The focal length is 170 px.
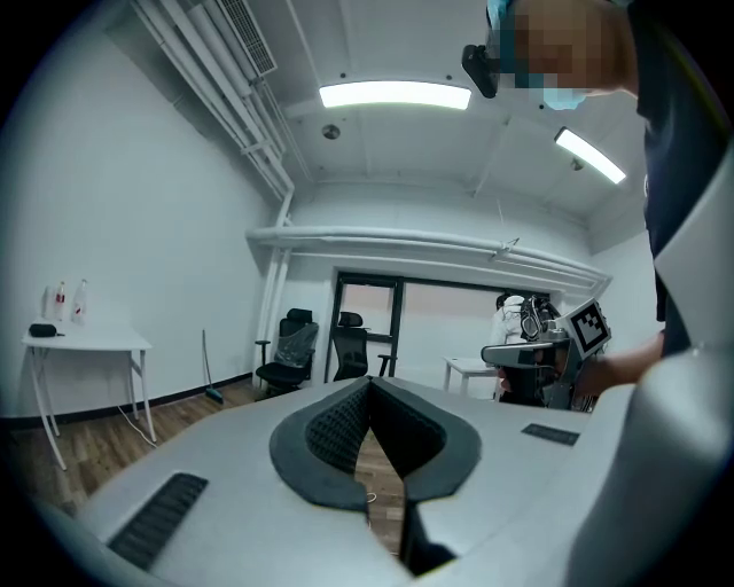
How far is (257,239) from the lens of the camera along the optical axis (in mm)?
2071

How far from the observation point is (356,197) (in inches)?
94.44

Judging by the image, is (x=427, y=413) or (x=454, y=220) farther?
(x=454, y=220)

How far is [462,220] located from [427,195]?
25.46 inches

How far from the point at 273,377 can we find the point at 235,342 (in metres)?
0.97

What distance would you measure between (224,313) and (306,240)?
55.54 inches

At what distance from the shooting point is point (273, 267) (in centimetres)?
224.4

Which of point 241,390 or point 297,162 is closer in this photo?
point 241,390

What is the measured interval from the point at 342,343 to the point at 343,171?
260.1 cm

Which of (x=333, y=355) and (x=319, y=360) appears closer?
(x=319, y=360)

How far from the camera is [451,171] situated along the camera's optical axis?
2.16m

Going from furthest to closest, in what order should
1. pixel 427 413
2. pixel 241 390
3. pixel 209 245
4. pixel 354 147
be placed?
pixel 354 147 → pixel 241 390 → pixel 209 245 → pixel 427 413

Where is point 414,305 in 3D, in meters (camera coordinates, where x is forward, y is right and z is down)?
(2.513, 0.687, 0.204)

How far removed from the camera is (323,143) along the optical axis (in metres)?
1.96

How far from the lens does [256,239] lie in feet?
6.73

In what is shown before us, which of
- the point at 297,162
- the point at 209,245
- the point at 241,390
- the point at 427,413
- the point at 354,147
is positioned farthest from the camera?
the point at 297,162

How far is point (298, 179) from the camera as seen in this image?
100.21 inches

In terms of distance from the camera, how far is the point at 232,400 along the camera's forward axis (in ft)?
4.89

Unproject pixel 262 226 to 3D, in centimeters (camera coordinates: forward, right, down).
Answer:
(230.0, -161.5, -99.8)

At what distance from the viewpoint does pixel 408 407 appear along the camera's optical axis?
74mm

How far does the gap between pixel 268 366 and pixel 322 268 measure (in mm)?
1459

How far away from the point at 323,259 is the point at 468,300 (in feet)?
7.43

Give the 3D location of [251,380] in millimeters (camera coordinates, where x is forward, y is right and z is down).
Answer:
(2170, -1770, 1344)
